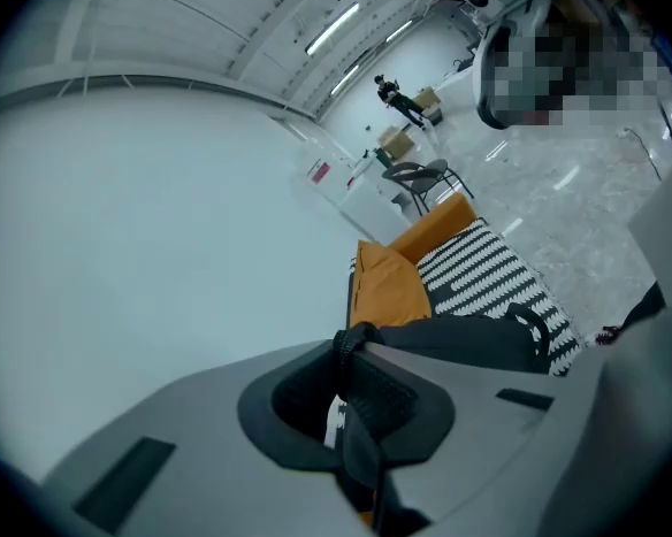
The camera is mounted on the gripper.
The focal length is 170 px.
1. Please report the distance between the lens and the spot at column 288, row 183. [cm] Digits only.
116.8
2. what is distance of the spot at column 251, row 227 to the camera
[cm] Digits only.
71.3
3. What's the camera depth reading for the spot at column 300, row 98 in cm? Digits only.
353.3
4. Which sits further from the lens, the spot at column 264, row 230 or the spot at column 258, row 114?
spot at column 258, row 114
